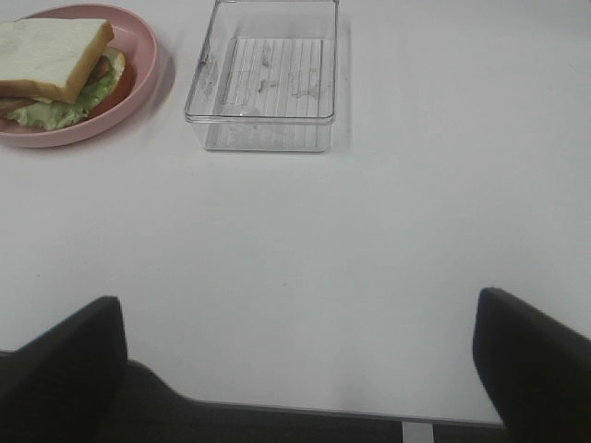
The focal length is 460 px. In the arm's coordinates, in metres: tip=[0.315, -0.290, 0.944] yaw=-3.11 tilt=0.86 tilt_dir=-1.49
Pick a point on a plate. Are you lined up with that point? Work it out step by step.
Plate: pixel (139, 83)
Spot straight below the gripper: (307, 403)
Gap right in the picture ≈ -0.169 m
Gap up in the picture ≈ 0.312 m
Picture right, in the arm's axes = (cos(yaw), sin(yaw)) = (cos(-3.11), sin(-3.11)) = (-1.000, -0.032)
Picture up, in the arm's axes = (-sin(yaw), cos(yaw)) = (0.032, -1.000)
Move = gap right × picture right + gap up × picture up = -0.169 × (-1.000, -0.032) + 0.312 × (0.032, -1.000) = (0.179, -0.307) m
Target = tip + move = (0.315, -0.290) + (0.179, -0.307) = (0.494, -0.597) m
Distance to move = √(0.179² + (-0.307)²) = 0.355 m
Lined up (within 0.02 m)? 0.355 ≥ 0.02, so no
